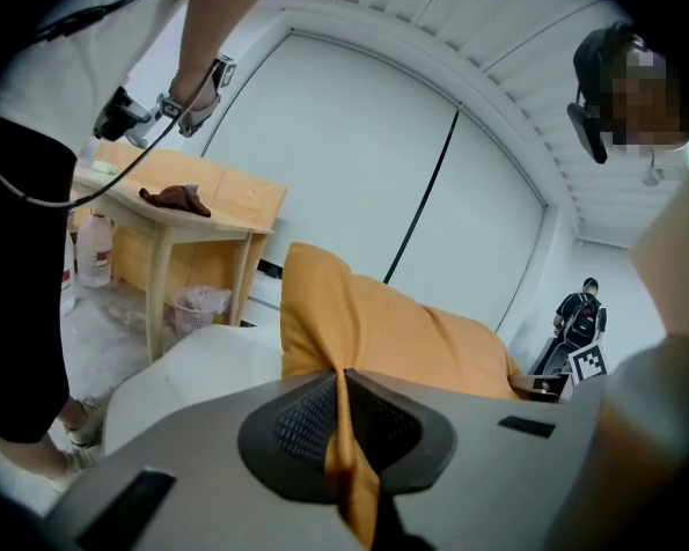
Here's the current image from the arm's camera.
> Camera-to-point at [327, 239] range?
Around 1.25 m.
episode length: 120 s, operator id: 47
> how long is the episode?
the episode is 120 s long.
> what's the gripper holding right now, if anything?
it's pinching a piece of orange fabric.
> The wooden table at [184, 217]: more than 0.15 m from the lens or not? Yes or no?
Yes.
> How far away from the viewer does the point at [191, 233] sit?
Around 0.38 m.
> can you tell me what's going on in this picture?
a gripper is pinching an orange cloth in a white room, with a wooden table to the left and a few people around.
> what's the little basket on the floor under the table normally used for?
it's normally used for holding trash or small items.
